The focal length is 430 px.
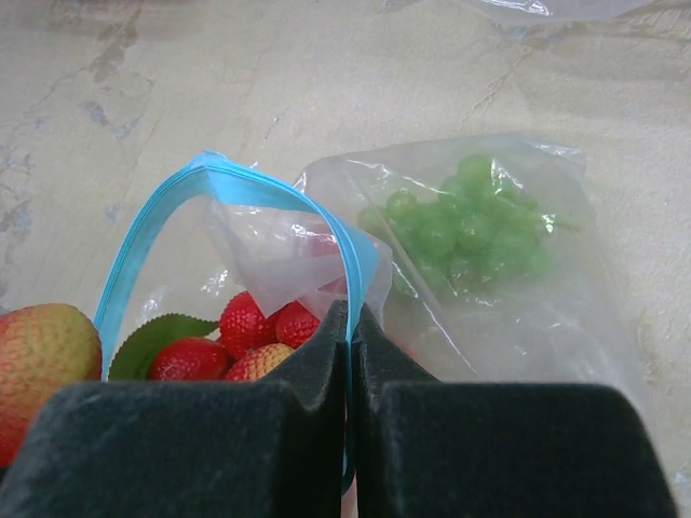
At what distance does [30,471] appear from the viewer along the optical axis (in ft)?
0.102

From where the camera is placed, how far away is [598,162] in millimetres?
233

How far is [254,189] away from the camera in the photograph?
0.139 m

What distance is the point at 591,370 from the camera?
0.223m

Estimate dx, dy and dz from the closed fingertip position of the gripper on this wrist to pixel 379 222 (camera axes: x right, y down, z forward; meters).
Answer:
(0.017, -0.041, 0.107)

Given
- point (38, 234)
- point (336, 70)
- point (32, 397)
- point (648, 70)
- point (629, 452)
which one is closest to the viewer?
point (629, 452)

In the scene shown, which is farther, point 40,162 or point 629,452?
point 40,162

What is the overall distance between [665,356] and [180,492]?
10.01 inches

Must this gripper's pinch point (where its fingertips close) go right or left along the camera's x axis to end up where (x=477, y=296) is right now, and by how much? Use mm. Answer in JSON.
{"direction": "right", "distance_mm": 73}

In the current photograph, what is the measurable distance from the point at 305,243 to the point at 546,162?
15.9 centimetres

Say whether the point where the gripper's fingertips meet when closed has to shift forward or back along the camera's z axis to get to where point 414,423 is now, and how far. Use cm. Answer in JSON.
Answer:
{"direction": "back", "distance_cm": 11.7}

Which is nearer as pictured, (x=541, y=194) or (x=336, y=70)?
(x=541, y=194)

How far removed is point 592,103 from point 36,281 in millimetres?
451

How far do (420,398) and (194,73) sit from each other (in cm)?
36.5

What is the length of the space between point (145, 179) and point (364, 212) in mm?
196

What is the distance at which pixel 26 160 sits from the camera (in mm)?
392

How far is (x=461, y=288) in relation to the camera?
24.7cm

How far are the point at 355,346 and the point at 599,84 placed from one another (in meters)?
0.228

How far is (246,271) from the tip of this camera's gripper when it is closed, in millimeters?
47

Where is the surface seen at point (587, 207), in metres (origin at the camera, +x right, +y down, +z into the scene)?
(0.130, -0.032, 0.232)

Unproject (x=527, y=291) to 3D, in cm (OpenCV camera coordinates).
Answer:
(9.8, 1.5, 23.8)

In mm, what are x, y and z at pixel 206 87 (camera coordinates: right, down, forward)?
(-114, -138, 329)

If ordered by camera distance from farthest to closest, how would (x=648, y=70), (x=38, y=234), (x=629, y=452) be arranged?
(x=38, y=234)
(x=648, y=70)
(x=629, y=452)

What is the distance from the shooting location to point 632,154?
0.747ft

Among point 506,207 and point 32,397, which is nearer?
point 32,397

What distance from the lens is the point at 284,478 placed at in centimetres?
3.7

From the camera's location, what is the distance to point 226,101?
0.321 metres
